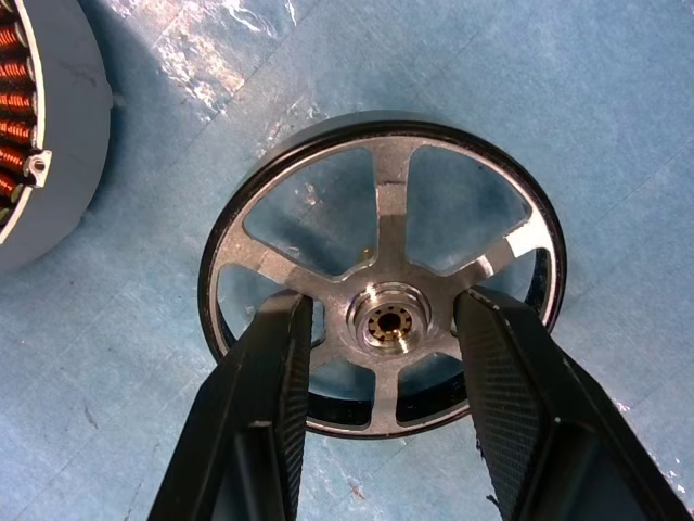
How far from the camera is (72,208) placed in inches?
3.91

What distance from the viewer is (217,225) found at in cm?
11.0

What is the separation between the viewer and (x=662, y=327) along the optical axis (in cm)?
12.2

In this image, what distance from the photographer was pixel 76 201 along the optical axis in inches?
3.90

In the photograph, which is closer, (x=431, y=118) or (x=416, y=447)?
(x=431, y=118)

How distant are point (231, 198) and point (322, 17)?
49 mm

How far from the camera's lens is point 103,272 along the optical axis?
0.391 feet

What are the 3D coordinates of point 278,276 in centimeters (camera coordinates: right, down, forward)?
(-1.8, 0.3, 11.2)

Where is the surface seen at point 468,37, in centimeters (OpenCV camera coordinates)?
(3.0, -5.6, 10.4)

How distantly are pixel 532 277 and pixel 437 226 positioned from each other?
0.119 ft

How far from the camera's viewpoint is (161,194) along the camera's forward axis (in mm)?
114

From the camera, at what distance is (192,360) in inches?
4.87

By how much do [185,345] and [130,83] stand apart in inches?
2.84

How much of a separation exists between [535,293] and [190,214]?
0.099 meters

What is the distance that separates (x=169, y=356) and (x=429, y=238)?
0.268 feet

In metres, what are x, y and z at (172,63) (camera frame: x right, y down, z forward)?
(-0.044, -0.051, 0.106)

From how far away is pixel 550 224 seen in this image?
11.3 cm

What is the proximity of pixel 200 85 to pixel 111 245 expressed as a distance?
50mm

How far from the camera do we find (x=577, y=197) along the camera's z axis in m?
0.113
